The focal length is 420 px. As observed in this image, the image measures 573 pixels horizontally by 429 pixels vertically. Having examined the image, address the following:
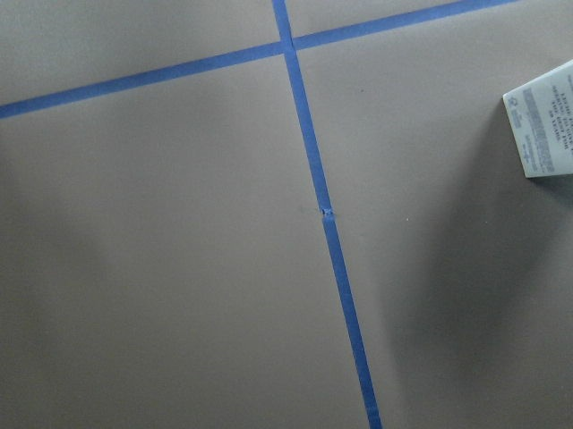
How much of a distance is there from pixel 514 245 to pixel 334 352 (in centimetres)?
16.9

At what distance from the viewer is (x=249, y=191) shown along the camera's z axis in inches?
12.84

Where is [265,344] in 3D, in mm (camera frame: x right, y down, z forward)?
(-17, 102, 331)

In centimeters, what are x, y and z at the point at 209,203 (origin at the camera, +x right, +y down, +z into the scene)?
(-6.0, -1.1, 32.5)

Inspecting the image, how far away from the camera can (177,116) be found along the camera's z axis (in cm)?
32.2

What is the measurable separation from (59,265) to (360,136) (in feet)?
0.837

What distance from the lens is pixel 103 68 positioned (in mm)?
318

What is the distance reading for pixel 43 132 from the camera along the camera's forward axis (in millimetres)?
318

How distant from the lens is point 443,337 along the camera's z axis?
33.7 cm

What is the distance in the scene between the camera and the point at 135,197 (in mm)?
323

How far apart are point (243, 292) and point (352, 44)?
0.697 ft

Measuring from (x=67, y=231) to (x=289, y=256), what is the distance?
6.82 inches

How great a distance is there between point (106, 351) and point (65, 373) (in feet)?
0.120

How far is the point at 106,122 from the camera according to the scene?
320 millimetres

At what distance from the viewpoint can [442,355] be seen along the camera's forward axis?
0.337m

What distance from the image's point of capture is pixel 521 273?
1.105ft

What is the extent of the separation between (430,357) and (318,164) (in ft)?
0.594

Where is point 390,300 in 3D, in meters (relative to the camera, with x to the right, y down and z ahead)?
(0.083, 0.067, 0.334)
